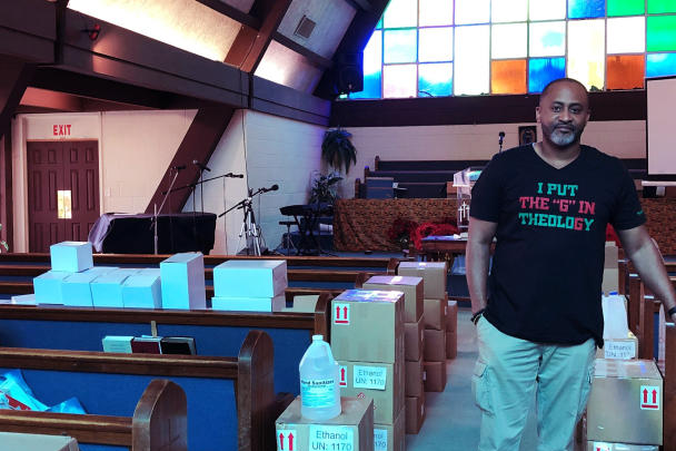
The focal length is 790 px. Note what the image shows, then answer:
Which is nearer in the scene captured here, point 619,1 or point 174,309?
point 174,309

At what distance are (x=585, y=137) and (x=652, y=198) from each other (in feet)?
7.39

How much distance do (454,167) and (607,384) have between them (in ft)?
35.5

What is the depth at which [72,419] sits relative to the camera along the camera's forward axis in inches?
66.9

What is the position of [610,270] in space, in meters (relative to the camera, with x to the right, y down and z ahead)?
(1.87, 0.31, 5.42)

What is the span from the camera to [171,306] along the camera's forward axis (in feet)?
10.4

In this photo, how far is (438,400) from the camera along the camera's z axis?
4.29 m

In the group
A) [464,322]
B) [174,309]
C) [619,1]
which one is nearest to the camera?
[174,309]

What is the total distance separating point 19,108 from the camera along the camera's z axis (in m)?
10.6

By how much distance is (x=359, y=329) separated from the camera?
296 cm

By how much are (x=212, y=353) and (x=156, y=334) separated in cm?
23

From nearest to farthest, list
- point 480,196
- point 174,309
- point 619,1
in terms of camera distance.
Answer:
point 480,196
point 174,309
point 619,1

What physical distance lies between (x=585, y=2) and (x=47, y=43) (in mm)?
9734

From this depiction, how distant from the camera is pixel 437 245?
7.49m

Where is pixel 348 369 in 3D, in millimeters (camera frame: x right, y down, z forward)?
(40, 549, 2989)

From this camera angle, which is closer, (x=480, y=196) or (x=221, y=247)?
(x=480, y=196)

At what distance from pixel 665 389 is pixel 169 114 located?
889cm

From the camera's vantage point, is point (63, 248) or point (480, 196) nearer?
point (480, 196)

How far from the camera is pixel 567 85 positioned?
7.18 feet

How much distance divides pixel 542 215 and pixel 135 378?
4.10 ft

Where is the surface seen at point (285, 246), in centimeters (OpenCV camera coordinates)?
(-79, 32, 1176)

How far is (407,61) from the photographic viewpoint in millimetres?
13779

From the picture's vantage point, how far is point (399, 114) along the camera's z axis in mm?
13706
